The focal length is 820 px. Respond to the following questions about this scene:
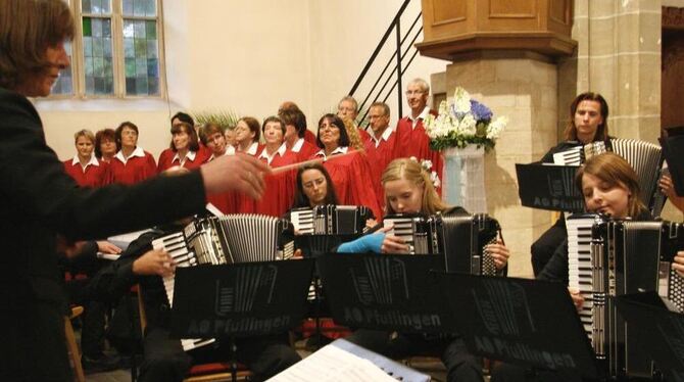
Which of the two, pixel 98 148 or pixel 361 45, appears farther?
pixel 361 45

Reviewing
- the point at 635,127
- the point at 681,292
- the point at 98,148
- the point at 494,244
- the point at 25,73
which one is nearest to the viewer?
the point at 25,73

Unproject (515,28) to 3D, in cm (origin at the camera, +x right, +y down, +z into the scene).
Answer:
(140, -132, 665)

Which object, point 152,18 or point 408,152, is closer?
point 408,152

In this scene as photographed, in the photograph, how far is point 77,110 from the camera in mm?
11648

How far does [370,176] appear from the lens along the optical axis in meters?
6.94

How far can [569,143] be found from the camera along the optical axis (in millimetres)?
5164

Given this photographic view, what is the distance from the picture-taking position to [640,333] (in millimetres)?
2371

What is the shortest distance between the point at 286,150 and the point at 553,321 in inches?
185

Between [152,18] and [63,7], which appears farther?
[152,18]

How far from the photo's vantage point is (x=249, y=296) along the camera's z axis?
3.51m

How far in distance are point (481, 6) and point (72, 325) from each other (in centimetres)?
418

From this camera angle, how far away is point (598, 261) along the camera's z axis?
3.14 meters

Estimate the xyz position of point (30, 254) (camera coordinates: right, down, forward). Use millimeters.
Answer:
(-564, 115, 1486)

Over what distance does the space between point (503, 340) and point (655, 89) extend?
4.70 m

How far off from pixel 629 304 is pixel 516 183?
4644 millimetres

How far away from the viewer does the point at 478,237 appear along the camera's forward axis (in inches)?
147

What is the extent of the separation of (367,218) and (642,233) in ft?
7.07

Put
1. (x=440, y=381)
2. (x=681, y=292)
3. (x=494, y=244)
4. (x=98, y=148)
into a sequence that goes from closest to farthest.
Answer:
(x=681, y=292)
(x=494, y=244)
(x=440, y=381)
(x=98, y=148)

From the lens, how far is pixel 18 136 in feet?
4.63

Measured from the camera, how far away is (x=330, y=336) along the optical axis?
5199 millimetres

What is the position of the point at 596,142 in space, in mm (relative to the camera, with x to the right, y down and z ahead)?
(1530, -291, 4938)

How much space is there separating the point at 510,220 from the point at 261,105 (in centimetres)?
650
